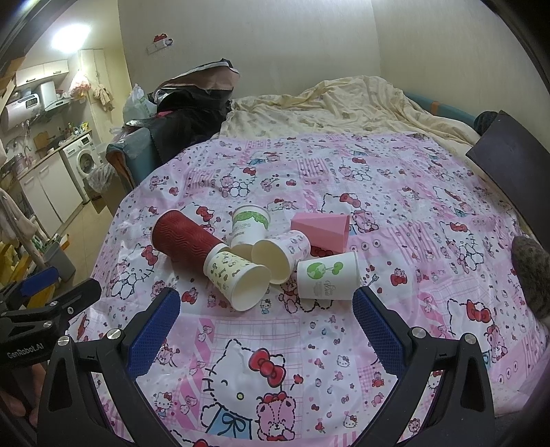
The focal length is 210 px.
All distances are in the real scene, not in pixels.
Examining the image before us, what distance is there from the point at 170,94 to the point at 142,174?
0.721 meters

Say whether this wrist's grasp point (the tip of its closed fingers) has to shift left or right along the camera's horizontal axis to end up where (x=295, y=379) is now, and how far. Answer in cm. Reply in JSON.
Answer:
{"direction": "right", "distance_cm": 3.2}

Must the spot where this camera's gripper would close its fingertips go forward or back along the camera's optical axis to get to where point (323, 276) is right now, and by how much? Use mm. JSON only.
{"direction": "forward", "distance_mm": 128}

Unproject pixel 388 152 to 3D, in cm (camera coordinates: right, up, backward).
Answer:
(43.1, 26.5, -62.1)

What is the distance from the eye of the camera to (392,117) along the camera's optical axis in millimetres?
961

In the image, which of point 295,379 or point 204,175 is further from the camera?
point 204,175

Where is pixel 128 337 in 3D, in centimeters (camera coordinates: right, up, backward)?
(-5.6, -4.4, -6.4)

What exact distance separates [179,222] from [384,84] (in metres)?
1.550

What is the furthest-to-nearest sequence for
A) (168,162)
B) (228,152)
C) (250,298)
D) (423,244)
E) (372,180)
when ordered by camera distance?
(228,152)
(168,162)
(372,180)
(423,244)
(250,298)

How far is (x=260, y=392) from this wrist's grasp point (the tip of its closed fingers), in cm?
16.2

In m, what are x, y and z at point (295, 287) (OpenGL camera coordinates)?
(0.044, -0.090, -0.312)

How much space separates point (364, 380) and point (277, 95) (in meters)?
1.679

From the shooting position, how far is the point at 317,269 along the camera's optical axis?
10.38 inches

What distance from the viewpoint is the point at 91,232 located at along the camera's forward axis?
56.22 inches

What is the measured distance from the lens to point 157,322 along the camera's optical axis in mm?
83

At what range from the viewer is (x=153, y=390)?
7.02 inches

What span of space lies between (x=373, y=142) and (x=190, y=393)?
909mm

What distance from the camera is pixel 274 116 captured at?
1146mm

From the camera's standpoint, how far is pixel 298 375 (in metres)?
0.200

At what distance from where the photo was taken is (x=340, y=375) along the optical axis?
0.641 ft

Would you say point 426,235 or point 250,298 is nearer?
point 250,298

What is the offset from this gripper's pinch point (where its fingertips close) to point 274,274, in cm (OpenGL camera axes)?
(1.0, -2.9, -16.8)

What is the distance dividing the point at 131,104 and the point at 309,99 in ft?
3.757

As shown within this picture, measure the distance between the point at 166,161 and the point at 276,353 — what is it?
683 mm

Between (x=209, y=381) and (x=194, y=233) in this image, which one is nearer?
(x=209, y=381)

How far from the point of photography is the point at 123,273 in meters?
0.337

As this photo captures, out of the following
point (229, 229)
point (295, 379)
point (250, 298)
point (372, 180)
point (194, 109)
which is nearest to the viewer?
point (295, 379)
